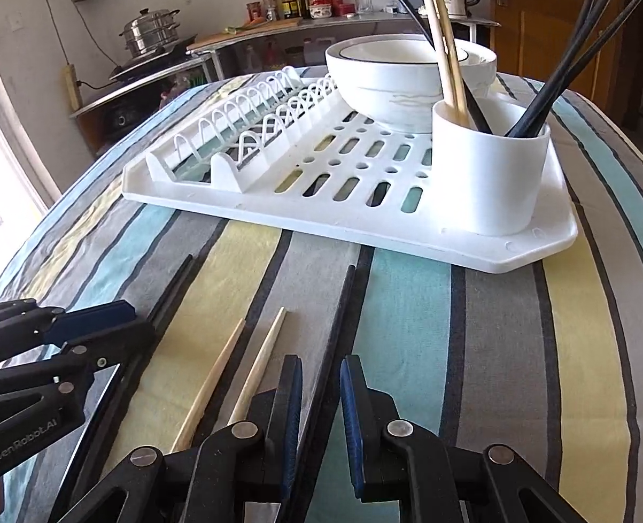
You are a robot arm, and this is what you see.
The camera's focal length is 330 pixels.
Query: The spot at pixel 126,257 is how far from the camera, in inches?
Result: 8.7 inches
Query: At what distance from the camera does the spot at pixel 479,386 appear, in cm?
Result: 12.4 centimetres
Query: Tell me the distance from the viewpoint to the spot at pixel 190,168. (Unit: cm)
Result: 27.3 centimetres
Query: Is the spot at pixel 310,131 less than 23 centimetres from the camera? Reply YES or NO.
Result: NO
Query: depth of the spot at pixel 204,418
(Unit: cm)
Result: 13.1 centimetres
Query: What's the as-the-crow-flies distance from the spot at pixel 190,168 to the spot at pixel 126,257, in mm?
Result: 101 millimetres
